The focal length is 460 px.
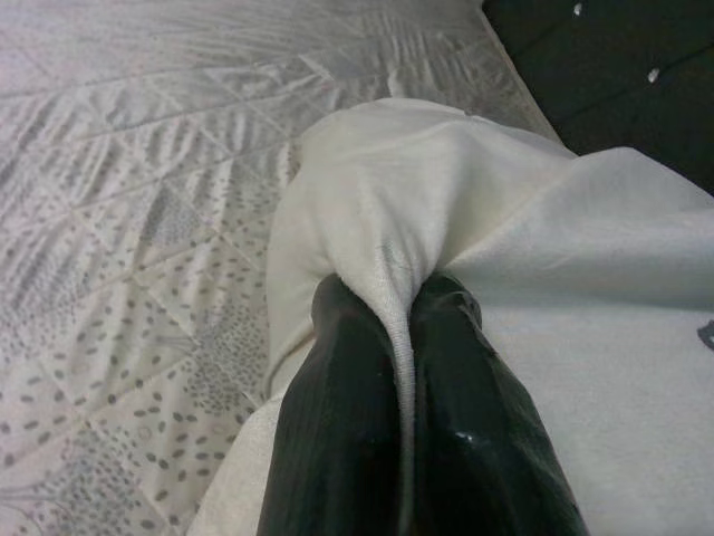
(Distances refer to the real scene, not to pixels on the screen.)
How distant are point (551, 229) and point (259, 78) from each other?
0.705m

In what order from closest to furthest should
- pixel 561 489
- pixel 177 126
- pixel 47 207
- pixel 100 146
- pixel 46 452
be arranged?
1. pixel 561 489
2. pixel 46 452
3. pixel 47 207
4. pixel 100 146
5. pixel 177 126

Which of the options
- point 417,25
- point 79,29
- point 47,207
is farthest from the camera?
point 417,25

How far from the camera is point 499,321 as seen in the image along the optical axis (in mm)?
107

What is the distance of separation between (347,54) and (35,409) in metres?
0.767

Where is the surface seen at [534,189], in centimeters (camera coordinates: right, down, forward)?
(4.8, -2.1, 12.6)

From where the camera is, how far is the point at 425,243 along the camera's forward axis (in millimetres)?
92

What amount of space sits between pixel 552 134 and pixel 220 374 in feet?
2.616

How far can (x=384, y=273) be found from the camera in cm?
7.8

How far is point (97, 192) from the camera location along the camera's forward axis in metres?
0.478

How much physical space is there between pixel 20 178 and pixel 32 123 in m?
0.092

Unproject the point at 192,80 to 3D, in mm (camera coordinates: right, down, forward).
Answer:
(-246, -271, 659)

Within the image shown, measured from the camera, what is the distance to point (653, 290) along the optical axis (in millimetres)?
115

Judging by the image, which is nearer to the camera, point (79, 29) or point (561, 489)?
point (561, 489)

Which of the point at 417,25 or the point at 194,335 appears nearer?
the point at 194,335

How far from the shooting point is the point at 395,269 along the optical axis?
8.0 centimetres

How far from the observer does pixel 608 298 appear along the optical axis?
0.114 m

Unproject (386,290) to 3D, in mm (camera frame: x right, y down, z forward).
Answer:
(4, 4, 75)

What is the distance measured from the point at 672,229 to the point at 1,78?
0.703m

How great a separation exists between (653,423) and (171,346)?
379mm

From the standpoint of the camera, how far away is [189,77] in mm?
663

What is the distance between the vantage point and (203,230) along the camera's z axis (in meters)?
0.487

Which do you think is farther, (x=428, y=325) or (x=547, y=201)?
(x=547, y=201)
